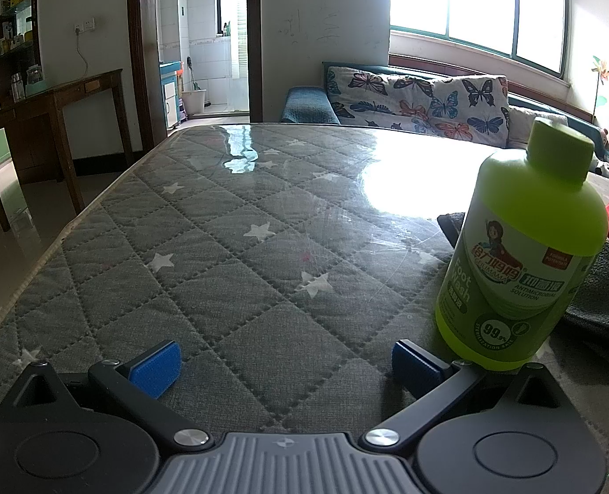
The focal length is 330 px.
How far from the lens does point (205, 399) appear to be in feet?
0.427

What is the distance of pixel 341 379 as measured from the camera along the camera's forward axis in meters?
0.143

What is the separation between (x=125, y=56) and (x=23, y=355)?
7.682ft

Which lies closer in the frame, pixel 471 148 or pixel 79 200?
pixel 471 148

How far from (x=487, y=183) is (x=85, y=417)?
0.503ft

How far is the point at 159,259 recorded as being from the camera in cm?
21.2

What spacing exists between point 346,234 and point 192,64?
4503mm

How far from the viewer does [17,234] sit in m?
1.548

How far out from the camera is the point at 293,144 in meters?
0.428

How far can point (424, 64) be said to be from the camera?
78.74 inches

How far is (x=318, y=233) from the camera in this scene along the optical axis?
0.246 meters

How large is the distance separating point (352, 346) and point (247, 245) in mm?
108

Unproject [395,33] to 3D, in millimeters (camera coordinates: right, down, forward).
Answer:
(768, -1766, 2208)

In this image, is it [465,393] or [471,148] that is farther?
[471,148]

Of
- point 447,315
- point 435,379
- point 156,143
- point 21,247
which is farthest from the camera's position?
point 156,143

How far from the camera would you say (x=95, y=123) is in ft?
6.418

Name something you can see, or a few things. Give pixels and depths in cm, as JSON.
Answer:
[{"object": "lime-green foot-wash bottle", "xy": [524, 257], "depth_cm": 10.4}, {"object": "wooden side table", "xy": [60, 130], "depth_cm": 122.0}]

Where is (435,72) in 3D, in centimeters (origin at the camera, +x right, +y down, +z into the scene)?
(96.9, -128.4, 201.8)
